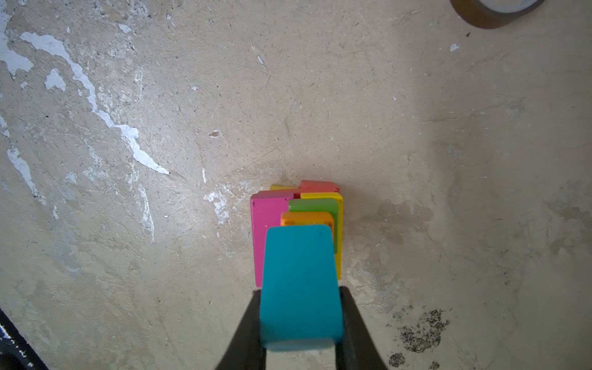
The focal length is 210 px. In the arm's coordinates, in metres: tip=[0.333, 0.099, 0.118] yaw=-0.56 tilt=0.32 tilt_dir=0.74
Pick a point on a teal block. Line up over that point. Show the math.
Teal block: pixel (301, 316)
Where the gripper would land: (293, 303)
Error right in the picture: about 0.001 m
Error up in the picture: about 0.010 m, after correcting for the viewing angle (in raw pixels, the point is below the landing spot)
Picture right, in the arm's axes = (cos(yaw), sin(yaw)) = (cos(-0.56), sin(-0.56)) = (0.847, -0.531)
Picture up, in the arm's axes = (-sin(yaw), cos(yaw)) = (0.531, 0.847)
Move = error right * picture right + error up * picture up = 0.001 * (0.847, -0.531) + 0.010 * (0.531, 0.847) = (0.006, 0.008) m
Target = tip + move = (0.333, 0.099) + (0.006, 0.008) = (0.339, 0.107) m
Distance to move = sqrt(0.006^2 + 0.008^2) = 0.010 m
Already lined up (within 0.02 m)? 0.010 < 0.02, so yes
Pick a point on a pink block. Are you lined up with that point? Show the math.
Pink block: pixel (268, 208)
Where the gripper would land: (293, 303)
Error right in the picture: about -0.012 m
Error up in the picture: about 0.028 m
Picture right, in the arm's axes = (cos(yaw), sin(yaw)) = (cos(-0.56), sin(-0.56)) = (0.847, -0.531)
Picture up, in the arm's axes = (-sin(yaw), cos(yaw)) = (0.531, 0.847)
Move = error right * picture right + error up * picture up = -0.012 * (0.847, -0.531) + 0.028 * (0.531, 0.847) = (0.005, 0.030) m
Target = tip + move = (0.333, 0.099) + (0.005, 0.030) = (0.338, 0.129) m
Distance to move = sqrt(0.005^2 + 0.030^2) = 0.030 m
Lined up (within 0.02 m)? 0.030 >= 0.02, so no
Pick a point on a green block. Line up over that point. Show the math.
Green block: pixel (325, 204)
Where the gripper would land: (293, 303)
Error right in the picture: about 0.025 m
Error up in the picture: about 0.031 m
Picture right, in the arm's axes = (cos(yaw), sin(yaw)) = (cos(-0.56), sin(-0.56)) = (0.847, -0.531)
Picture up, in the arm's axes = (-sin(yaw), cos(yaw)) = (0.531, 0.847)
Move = error right * picture right + error up * picture up = 0.025 * (0.847, -0.531) + 0.031 * (0.531, 0.847) = (0.038, 0.013) m
Target = tip + move = (0.333, 0.099) + (0.038, 0.013) = (0.371, 0.112) m
Distance to move = sqrt(0.038^2 + 0.013^2) = 0.040 m
Already lined up (within 0.02 m)? 0.040 >= 0.02, so no
